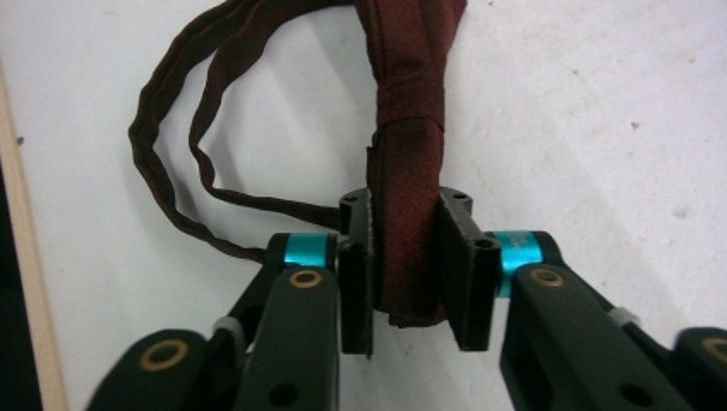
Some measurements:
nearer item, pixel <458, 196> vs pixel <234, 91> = Pixel <458, 196>.
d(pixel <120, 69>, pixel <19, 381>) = 110 millimeters.
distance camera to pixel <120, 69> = 142 millimeters.
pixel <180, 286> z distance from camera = 117 millimeters.
